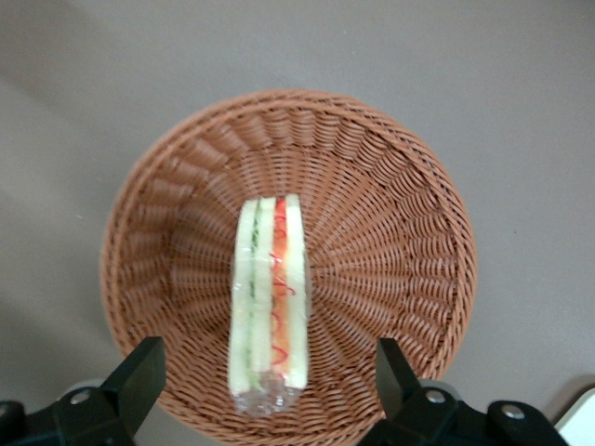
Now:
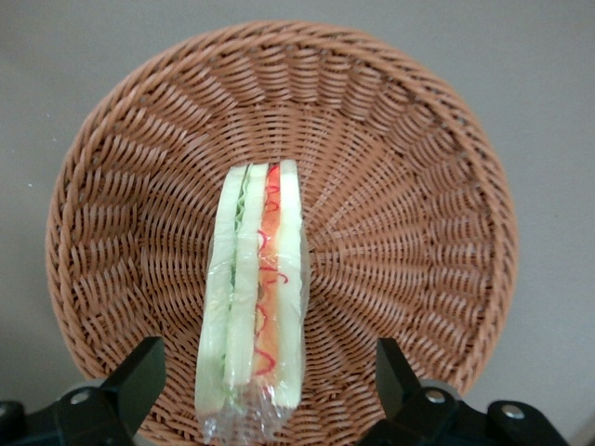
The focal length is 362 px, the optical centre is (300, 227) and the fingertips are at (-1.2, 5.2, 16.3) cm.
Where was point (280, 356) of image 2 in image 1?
[291, 350]
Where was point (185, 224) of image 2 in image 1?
[208, 246]
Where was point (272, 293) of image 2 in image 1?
[283, 303]
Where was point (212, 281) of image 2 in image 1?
[237, 294]
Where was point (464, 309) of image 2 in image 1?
[437, 312]
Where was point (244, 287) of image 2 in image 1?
[261, 299]
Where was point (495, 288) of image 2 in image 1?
[459, 294]
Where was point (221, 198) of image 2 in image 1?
[239, 227]
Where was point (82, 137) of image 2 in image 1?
[130, 182]
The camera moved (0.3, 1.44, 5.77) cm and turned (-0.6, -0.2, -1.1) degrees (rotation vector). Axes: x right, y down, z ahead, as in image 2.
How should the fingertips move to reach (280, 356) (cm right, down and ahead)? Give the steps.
In image 1: (291, 350)
Lens distortion: small
Corrected for the turn = (291, 350) rotated by (0.6, 0.2, 1.1) degrees = (290, 346)
Shift in x = 290 - 280 = 10 px
Pixels from centre = 290 - 300 = -10 px
Depth = (focal length · move right - pixels from centre · move ahead) / shift = (362 · 0.3 - (-10) · 5.77) / 10 = (108.6 - (-57.7)) / 10 = 166.3 / 10 = 16.6 cm
Right of the camera = (x - centre x) · depth / focal length = (280 - 300) · 16.6 / 362 = -0.9 cm
Down from the camera = (y - centre y) · depth / focal length = (356 - 227) · 16.6 / 362 = 5.9 cm
From the fingertips = (right, down, depth) - fingertips = (-0.9, 5.9, 16.6) - (-1.2, 5.2, 16.3) = (0.3, 0.7, 0.3) cm
Would the fingertips close on that exact spot? yes
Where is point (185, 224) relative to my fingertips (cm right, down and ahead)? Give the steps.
In image 1: (208, 246)
Lens distortion: small
Corrected for the turn = (208, 246) rotated by (0.6, 0.2, 1.1) degrees = (209, 240)
Shift in x = 209 - 185 = 24 px
Pixels from centre = 209 - 300 = -91 px
Depth = (focal length · move right - pixels from centre · move ahead) / shift = (362 · 0.3 - (-91) · 5.77) / 24 = (108.6 - (-525.07)) / 24 = 633.67 / 24 = 26.4 cm
Right of the camera = (x - centre x) · depth / focal length = (185 - 300) · 26.4 / 362 = -8.4 cm
Down from the camera = (y - centre y) · depth / focal length = (224 - 227) · 26.4 / 362 = -0.2 cm
From the fingertips = (right, down, depth) - fingertips = (-8.4, -0.2, 26.4) - (-1.2, 5.2, 16.3) = (-7.2, -5.4, 10.1) cm
Would the fingertips close on that exact spot? no
